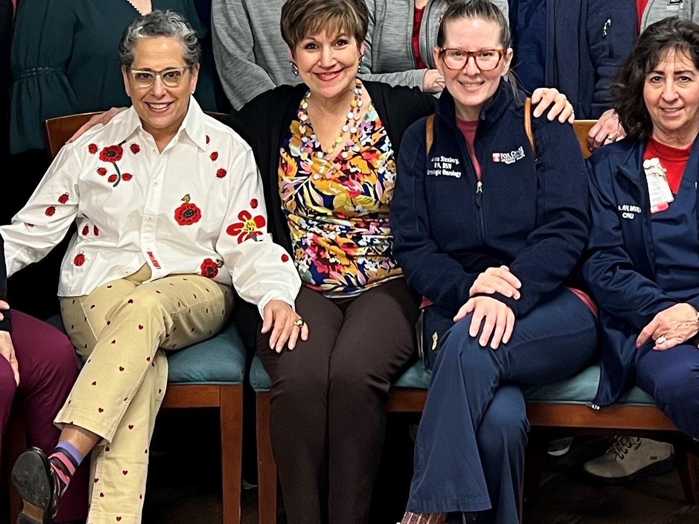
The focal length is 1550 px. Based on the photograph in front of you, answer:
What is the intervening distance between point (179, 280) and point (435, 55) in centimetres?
72

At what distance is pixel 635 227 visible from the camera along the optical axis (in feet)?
10.4

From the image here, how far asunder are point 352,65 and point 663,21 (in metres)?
0.66

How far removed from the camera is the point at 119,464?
3.13 metres

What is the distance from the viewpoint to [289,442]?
311 centimetres

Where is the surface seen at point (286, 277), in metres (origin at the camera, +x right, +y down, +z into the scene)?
(-0.13, 0.03, 3.28)

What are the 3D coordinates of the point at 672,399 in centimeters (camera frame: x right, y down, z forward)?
(63, 27, 299)

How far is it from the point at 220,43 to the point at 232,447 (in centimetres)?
106

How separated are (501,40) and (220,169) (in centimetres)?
68

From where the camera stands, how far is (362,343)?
3.12 metres

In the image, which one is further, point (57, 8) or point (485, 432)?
point (57, 8)

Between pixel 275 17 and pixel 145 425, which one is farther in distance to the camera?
pixel 275 17

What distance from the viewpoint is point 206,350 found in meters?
3.25

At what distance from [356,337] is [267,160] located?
531 mm

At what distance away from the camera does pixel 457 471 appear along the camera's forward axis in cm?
292

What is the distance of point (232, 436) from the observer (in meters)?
3.24

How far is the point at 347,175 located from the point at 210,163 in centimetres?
30

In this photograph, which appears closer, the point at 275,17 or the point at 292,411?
the point at 292,411

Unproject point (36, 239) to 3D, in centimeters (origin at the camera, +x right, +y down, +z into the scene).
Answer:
(-68, -5, 339)

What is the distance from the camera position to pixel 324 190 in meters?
3.30

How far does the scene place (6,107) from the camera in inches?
149
